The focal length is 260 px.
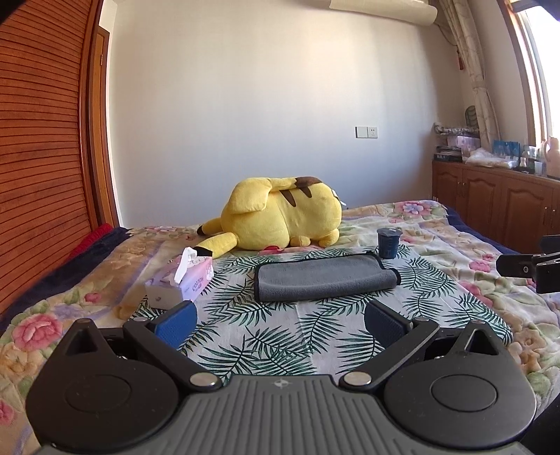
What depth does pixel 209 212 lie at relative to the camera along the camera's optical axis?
1840 millimetres

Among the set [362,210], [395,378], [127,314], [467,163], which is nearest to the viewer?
[395,378]

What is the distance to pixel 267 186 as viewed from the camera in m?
0.80

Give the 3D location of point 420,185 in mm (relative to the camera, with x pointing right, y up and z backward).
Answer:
(1093, 456, -1839)

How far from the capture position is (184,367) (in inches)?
2.51

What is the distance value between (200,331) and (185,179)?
1583 mm

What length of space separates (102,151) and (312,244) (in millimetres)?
1693

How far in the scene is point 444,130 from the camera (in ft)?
5.17

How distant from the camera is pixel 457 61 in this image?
4.813 ft

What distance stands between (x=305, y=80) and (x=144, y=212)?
1534 mm

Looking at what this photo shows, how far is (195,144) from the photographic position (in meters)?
1.67

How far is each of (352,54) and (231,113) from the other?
101.0 cm

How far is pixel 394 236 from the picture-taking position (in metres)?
0.62

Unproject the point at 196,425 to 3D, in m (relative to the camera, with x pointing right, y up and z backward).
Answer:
(-0.018, -0.039, -0.043)

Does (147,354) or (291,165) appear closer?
(147,354)

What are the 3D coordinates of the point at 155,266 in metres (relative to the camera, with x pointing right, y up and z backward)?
(-0.368, -0.069, -0.686)

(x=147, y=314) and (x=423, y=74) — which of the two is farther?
(x=423, y=74)

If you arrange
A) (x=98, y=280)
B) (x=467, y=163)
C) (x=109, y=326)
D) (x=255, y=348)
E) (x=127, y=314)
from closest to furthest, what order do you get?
1. (x=255, y=348)
2. (x=109, y=326)
3. (x=127, y=314)
4. (x=98, y=280)
5. (x=467, y=163)

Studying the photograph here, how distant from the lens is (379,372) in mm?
62

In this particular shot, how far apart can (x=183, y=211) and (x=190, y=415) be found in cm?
193.4

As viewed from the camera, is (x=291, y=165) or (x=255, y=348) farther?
(x=291, y=165)

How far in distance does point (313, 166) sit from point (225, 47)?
1.11 metres

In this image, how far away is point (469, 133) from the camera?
57.43 inches
